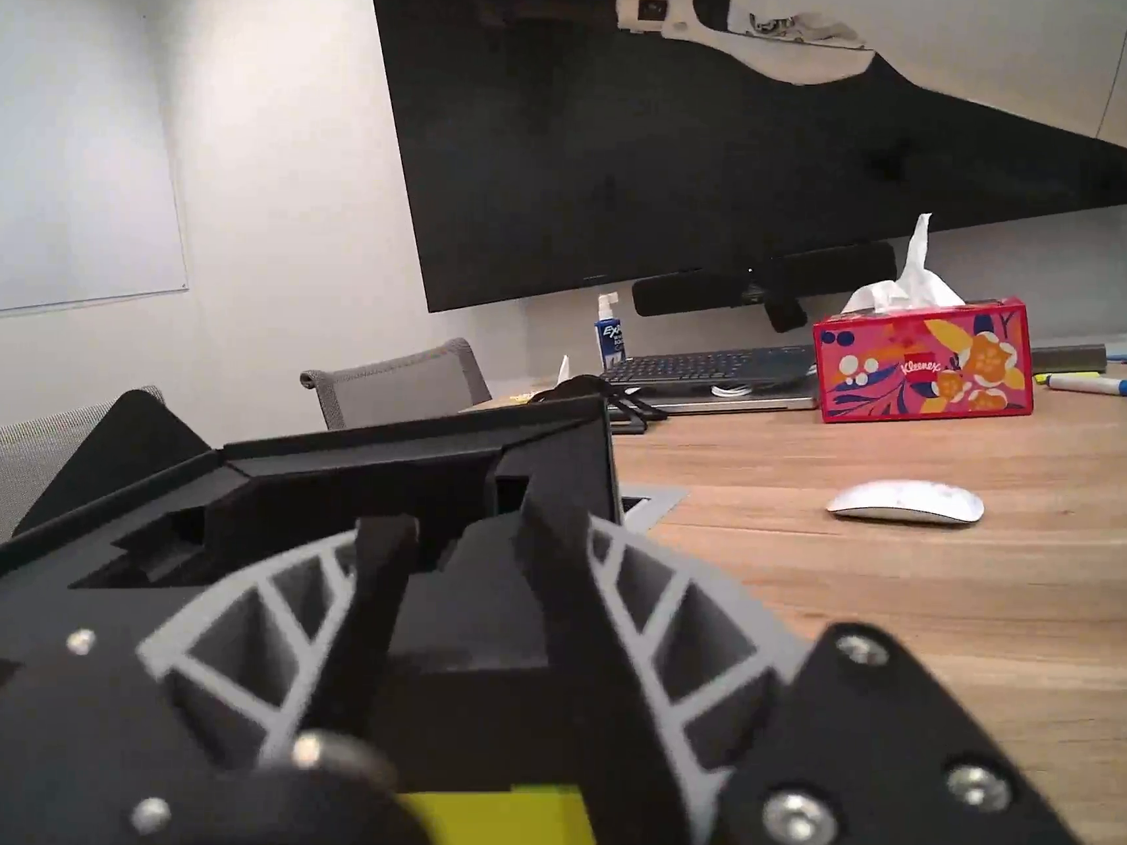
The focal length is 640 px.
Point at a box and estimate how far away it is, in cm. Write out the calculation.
Location: (920, 361)
Edges: (819, 374), (1029, 355)
Apparent size = sqrt((1029 - 819)**2 + (374 - 355)**2) = 211 px
Real size ~ 22.5 cm
Depth = focal length * real size / apparent size = 640 * 22.5 / 211 = 68.2 cm
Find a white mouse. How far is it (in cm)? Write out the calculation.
Location: (896, 502)
Edges: (837, 495), (983, 506)
Apparent size = sqrt((983 - 837)**2 + (506 - 495)**2) = 146 px
Real size ~ 10.5 cm
Depth = focal length * real size / apparent size = 640 * 10.5 / 146 = 46.0 cm
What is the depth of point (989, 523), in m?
0.405
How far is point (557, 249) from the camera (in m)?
1.353
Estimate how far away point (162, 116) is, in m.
2.551
